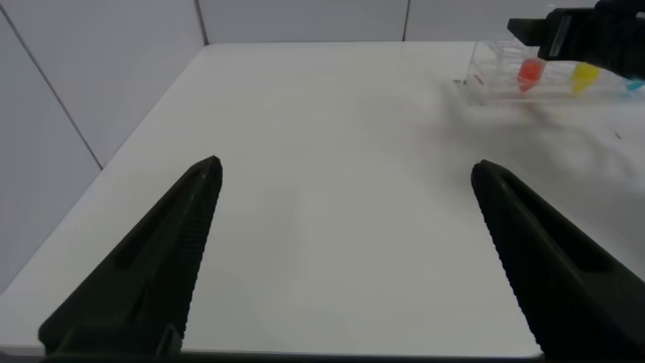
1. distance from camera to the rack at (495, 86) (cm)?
46.0
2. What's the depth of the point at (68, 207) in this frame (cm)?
31.8
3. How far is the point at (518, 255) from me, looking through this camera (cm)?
9.0
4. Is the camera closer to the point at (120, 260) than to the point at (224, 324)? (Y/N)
Y
